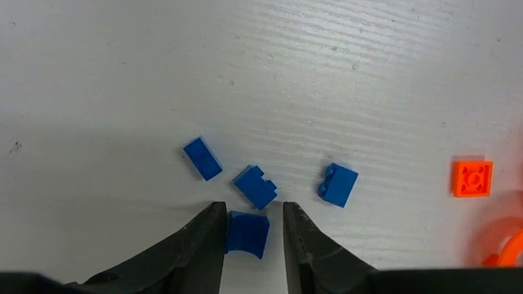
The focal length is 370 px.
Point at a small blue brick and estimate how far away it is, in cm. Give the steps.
Position in the image: (248, 231)
Endpoints: (244, 251), (250, 214)
Apparent span = √((250 − 244)² + (251 − 214)²) = 37 px
Physical span ≈ 1.6 cm
Distance from the camera = focal length × physical span / apparent span = 370 × 1.6 / 37 = 16.0 cm
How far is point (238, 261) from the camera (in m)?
0.16
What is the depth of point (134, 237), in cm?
15.1
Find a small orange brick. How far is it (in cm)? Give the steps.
Position in the image: (471, 177)
Endpoints: (451, 178), (492, 178)
Apparent span = 492 − 451 = 41 px
Physical span ≈ 1.8 cm
Distance from the camera = focal length × physical span / apparent span = 370 × 1.8 / 41 = 16.2 cm
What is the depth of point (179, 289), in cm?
7.2
